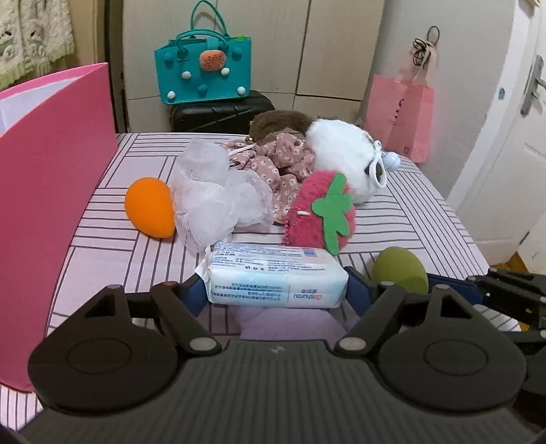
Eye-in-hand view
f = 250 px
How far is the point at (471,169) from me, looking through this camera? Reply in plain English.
The distance from the camera to the point at (471,169) is 23.4 in.
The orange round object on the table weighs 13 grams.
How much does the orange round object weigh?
The orange round object weighs 13 grams.
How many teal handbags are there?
There is one teal handbag.
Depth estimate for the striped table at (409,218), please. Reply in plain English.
The z-distance from the camera to the striped table at (409,218) is 9.5 in.
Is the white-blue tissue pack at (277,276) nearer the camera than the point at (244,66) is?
Yes
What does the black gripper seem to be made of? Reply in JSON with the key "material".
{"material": "plastic"}
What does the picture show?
A black gripper holds a white and blue pack over a striped table scattered with plush-like items, round objects and crumpled wrapping, with bags in the background.
